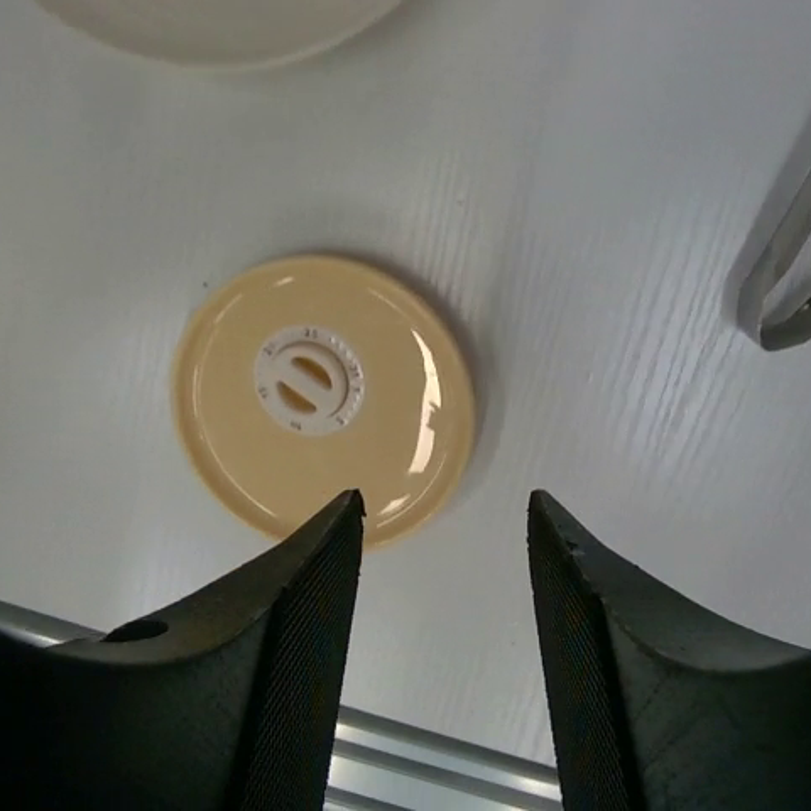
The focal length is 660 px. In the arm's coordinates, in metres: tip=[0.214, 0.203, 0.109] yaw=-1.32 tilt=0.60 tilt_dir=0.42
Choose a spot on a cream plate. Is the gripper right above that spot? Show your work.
Cream plate: at (185, 32)
Spot straight below the gripper: (473, 396)
Gap right in the image ≈ -0.096 m
Gap up in the image ≈ 0.118 m
Image right, in the arm's axes = (cos(yaw), sin(yaw)) = (cos(-1.32), sin(-1.32)) = (0.248, -0.969)
Image up, in the arm's axes = (-sin(yaw), cos(yaw)) = (0.969, 0.248)
Move = gap right × image right + gap up × image up = -0.096 × (0.248, -0.969) + 0.118 × (0.969, 0.248) = (0.091, 0.122) m
Target = tip + move = (0.214, 0.203) + (0.091, 0.122) = (0.305, 0.325) m
Distance to move = √(0.091² + 0.122²) = 0.152 m
Lined up (within 0.02 m)? 0.152 ≥ 0.02, so no
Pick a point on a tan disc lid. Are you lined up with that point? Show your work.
Tan disc lid: at (320, 381)
Spot straight below the gripper: (473, 396)
Gap right in the image ≈ -0.057 m
Gap up in the image ≈ 0.003 m
Image right, in the arm's axes = (cos(yaw), sin(yaw)) = (cos(-1.32), sin(-1.32)) = (0.248, -0.969)
Image up, in the arm's axes = (-sin(yaw), cos(yaw)) = (0.969, 0.248)
Move = gap right × image right + gap up × image up = -0.057 × (0.248, -0.969) + 0.003 × (0.969, 0.248) = (-0.011, 0.056) m
Target = tip + move = (0.214, 0.203) + (-0.011, 0.056) = (0.203, 0.259) m
Distance to move = √((-0.011)² + 0.056²) = 0.057 m
Lined up (within 0.02 m)? 0.057 ≥ 0.02, so no
